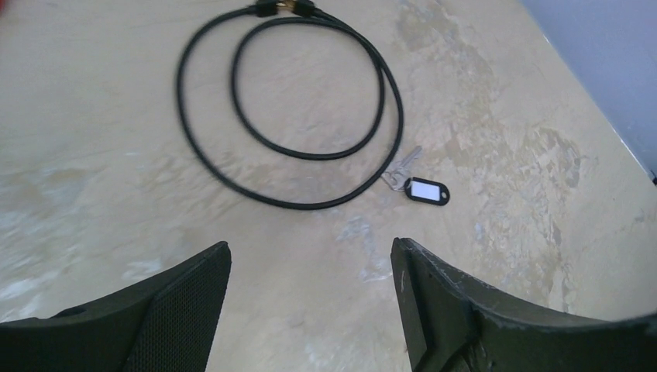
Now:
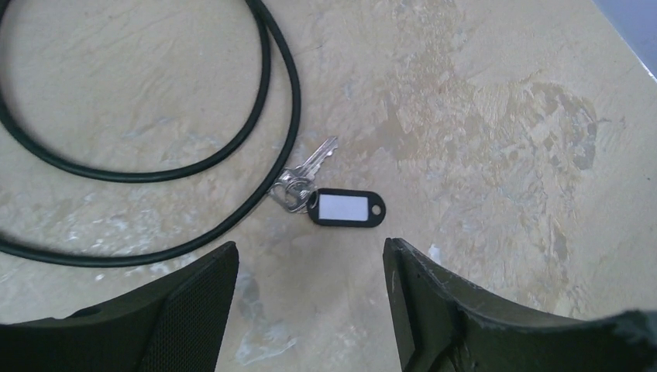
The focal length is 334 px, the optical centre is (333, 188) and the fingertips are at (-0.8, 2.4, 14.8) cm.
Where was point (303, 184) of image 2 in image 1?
[401, 173]
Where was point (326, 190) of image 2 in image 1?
[415, 178]
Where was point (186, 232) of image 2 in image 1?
[332, 193]
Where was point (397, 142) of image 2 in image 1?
[456, 154]
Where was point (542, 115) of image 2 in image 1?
[545, 149]
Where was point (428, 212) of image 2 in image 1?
[474, 201]
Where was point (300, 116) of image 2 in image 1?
[402, 131]
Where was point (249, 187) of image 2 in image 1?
[369, 171]
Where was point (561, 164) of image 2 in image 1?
[557, 182]
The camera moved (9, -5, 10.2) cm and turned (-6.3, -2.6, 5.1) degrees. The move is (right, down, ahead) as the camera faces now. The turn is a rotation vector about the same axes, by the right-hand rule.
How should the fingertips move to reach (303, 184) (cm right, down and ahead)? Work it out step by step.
In image 1: (401, 173)
Lens distortion: small
With the camera's turn undone = (401, 173) rotated by (6.3, 2.6, -5.1) degrees = (415, 129)
Shift in x = 415 - 303 = 112 px
Pixels from centre = 415 - 333 = 82 px
Depth = (focal length · move right - pixels from centre · move ahead) / shift = (334 · 9 - 82 · 10.2) / 112 = (3006 - 836.4) / 112 = 2169.6 / 112 = 19.4 cm
Right of the camera = (x - centre x) · depth / focal length = (303 - 333) · 19.4 / 334 = -1.7 cm
Down from the camera = (y - centre y) · depth / focal length = (184 - 188) · 19.4 / 334 = -0.2 cm
Offset = (right, down, depth) - fingertips = (-1.7, -0.2, 19.4) - (-0.8, 2.4, 14.8) = (-0.9, -2.6, 4.6) cm
Is that point where the fingertips would close? no
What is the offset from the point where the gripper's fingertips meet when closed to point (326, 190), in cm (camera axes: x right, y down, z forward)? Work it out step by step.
In image 1: (415, 178)
Lens distortion: small
With the camera's turn undone = (415, 178) rotated by (6.3, 2.6, -5.1) degrees = (429, 133)
Shift in x = 429 - 326 = 103 px
Pixels from centre = 429 - 333 = 96 px
Depth = (focal length · move right - pixels from centre · move ahead) / shift = (334 · 9 - 96 · 10.2) / 103 = (3006 - 979.2) / 103 = 2026.8 / 103 = 19.7 cm
Right of the camera = (x - centre x) · depth / focal length = (326 - 333) · 19.7 / 334 = -0.4 cm
Down from the camera = (y - centre y) · depth / focal length = (190 - 188) · 19.7 / 334 = 0.1 cm
Offset = (right, down, depth) - fingertips = (-0.4, 0.1, 19.7) - (-0.8, 2.4, 14.8) = (0.4, -2.3, 4.9) cm
Is that point where the fingertips would close? no
